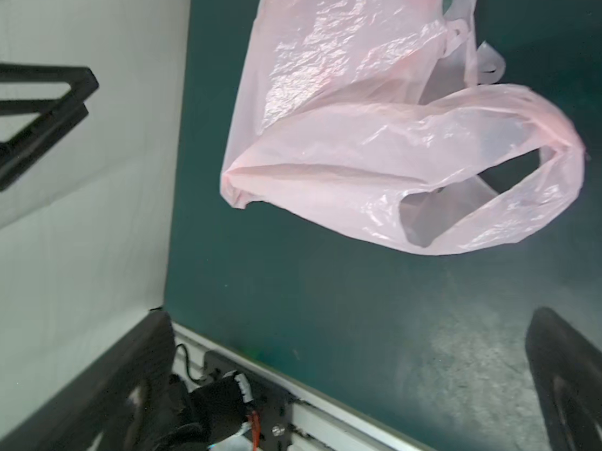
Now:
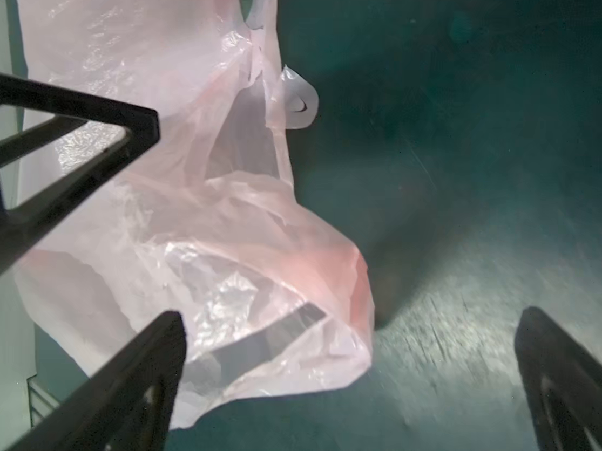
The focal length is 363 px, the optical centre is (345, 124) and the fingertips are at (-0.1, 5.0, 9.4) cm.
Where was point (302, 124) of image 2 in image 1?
[490, 81]
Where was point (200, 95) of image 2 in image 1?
[394, 65]
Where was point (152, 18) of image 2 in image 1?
[369, 9]
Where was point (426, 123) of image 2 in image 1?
[596, 77]
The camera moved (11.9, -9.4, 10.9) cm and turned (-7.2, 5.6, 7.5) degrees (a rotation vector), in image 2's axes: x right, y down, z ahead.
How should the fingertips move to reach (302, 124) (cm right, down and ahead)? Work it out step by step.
In image 1: (490, 81)
Lens distortion: small
Corrected for the turn = (490, 81) rotated by (7.2, -5.6, -7.5) degrees = (444, 20)
Disparity in x = 444 - 302 = 142 px
Pixels from centre = 444 - 345 = 99 px
Depth = (focal length * move right - pixels from centre * move ahead) / disparity = (363 * 11.9 - 99 * 10.9) / 142 = (4319.7 - 1079.1) / 142 = 3240.6 / 142 = 22.8 cm
Right of the camera = (x - centre x) * depth / focal length = (302 - 345) * 22.8 / 363 = -2.7 cm
Down from the camera = (y - centre y) * depth / focal length = (124 - 124) * 22.8 / 363 = 0.0 cm
From the fingertips = (right, down, depth) - fingertips = (-2.7, 0.0, 22.8) - (-0.1, 5.0, 9.4) = (-2.6, -5.0, 13.4) cm
Would the fingertips close on that exact spot? no
